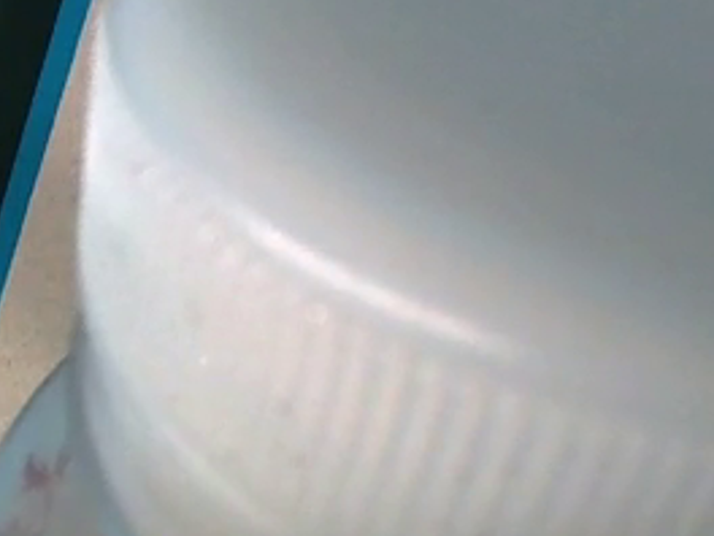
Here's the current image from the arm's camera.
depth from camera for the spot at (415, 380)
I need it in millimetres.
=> 48 mm
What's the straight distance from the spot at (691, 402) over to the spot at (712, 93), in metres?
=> 0.021 m
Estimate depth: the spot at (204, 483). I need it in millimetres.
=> 56 mm
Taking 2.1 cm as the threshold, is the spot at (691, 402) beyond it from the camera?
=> yes
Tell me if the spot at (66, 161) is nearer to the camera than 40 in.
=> yes
